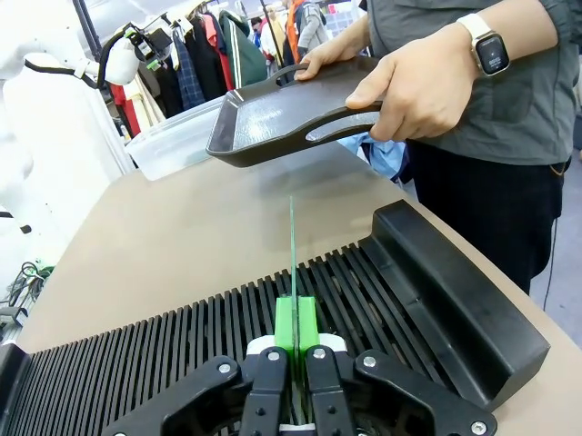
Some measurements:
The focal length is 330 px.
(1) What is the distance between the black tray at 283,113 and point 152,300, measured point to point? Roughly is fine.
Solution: approx. 313 millimetres
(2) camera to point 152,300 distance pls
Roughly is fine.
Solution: approx. 334 millimetres
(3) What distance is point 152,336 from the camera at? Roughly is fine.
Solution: approx. 255 millimetres
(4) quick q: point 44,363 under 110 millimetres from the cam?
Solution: no
